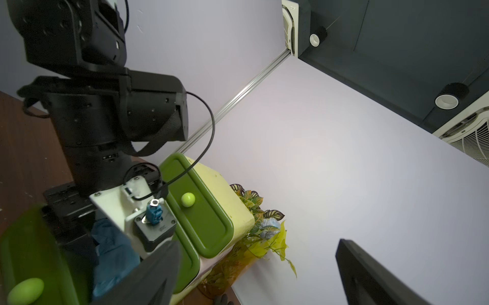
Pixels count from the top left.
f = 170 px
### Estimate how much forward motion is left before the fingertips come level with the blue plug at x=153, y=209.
~8.1 centimeters

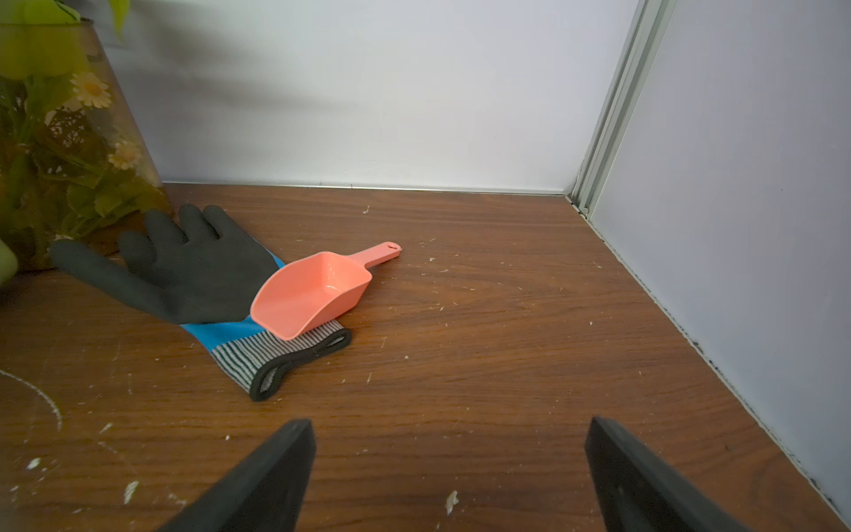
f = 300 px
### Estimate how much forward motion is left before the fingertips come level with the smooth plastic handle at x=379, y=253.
~22.6 centimeters

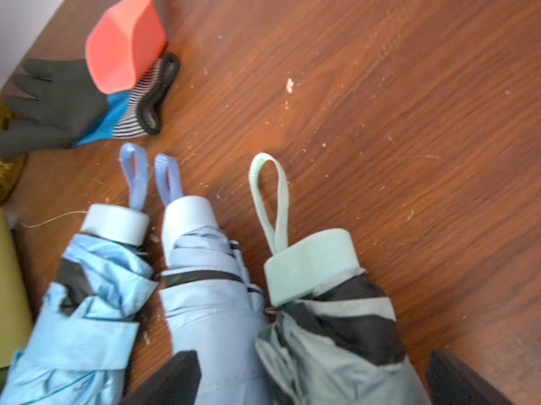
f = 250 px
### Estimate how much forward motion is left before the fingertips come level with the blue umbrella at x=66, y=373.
~5.0 centimeters

